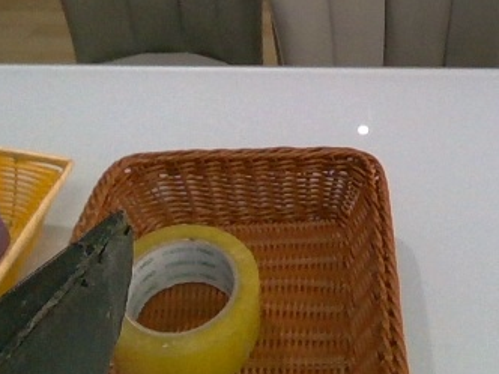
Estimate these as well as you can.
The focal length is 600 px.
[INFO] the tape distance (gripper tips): 33.8 centimeters
